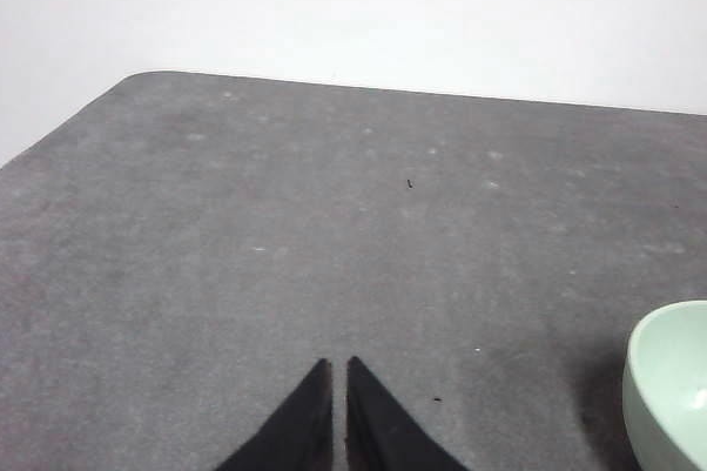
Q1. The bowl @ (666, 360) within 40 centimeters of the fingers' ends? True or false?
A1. true

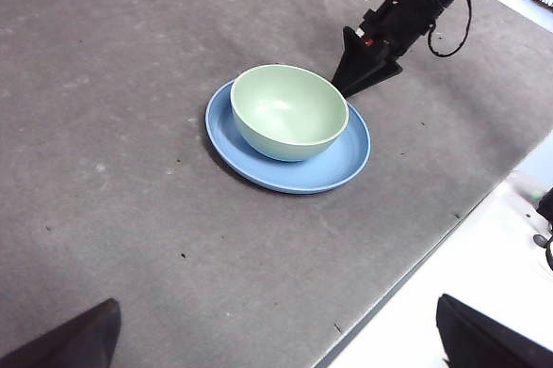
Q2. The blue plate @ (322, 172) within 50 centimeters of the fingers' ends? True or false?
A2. true

